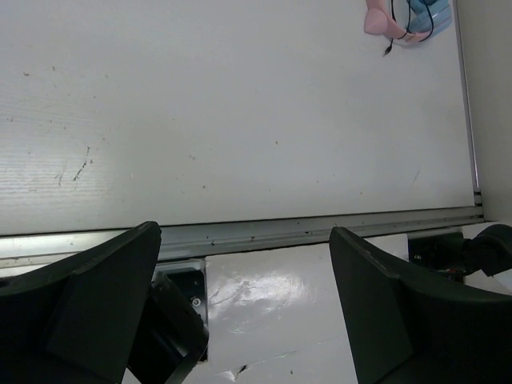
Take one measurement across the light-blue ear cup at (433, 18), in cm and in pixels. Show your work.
Physical span ≈ 7.2 cm
Edges: (414, 18), (452, 18)
Span in pixels = 452 − 414 = 38 px
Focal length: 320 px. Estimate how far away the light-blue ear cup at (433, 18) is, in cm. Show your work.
Depth = focal length × physical span ÷ span in pixels = 320 × 7.2 ÷ 38 = 60.6 cm
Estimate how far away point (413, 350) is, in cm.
7.1
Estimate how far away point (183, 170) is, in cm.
39.2
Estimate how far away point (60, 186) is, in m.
0.32
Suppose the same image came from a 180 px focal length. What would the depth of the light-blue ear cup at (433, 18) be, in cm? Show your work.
Depth = focal length × physical span ÷ span in pixels = 180 × 7.2 ÷ 38 = 34.1 cm
